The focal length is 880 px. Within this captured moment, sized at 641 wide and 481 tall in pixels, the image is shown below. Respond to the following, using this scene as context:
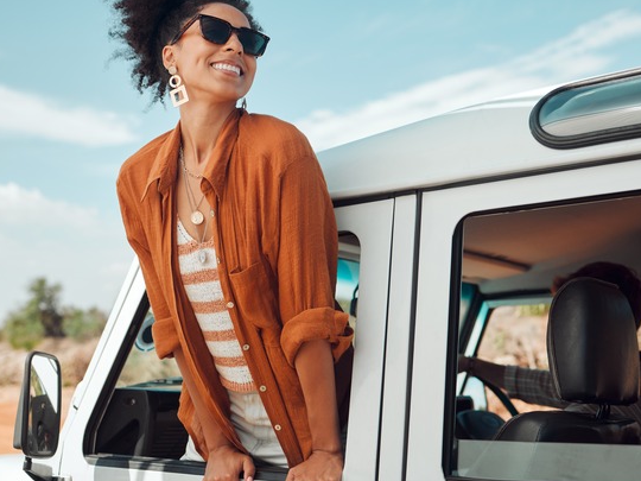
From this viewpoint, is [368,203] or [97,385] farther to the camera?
[97,385]

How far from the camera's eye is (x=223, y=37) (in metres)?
2.30

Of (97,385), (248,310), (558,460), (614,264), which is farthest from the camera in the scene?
(614,264)

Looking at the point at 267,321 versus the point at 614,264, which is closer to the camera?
the point at 267,321

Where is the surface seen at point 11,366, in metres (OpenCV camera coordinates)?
(-8.79, 3.58, 25.44)

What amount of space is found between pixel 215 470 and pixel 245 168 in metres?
0.74

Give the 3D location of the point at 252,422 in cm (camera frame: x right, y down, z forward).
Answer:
(-18, 47, 227)

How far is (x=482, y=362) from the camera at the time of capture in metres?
3.86

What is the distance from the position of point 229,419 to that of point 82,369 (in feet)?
71.7

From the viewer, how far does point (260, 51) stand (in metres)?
2.38

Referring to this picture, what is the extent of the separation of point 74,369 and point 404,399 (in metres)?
23.1

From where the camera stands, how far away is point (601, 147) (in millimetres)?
1759

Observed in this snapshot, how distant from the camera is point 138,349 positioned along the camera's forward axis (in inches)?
106

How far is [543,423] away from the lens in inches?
80.0

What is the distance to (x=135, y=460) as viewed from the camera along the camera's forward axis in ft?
7.88

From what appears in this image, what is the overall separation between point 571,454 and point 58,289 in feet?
113

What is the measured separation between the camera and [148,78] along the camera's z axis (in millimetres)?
2692

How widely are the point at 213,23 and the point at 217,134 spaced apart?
289mm

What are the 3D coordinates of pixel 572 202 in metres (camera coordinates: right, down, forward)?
(0.52, -0.08, 1.80)

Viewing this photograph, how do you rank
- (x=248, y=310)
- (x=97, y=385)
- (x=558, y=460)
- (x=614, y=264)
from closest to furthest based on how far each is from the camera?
(x=558, y=460), (x=248, y=310), (x=97, y=385), (x=614, y=264)

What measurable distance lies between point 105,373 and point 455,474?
3.86 feet

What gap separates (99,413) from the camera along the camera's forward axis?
8.45ft
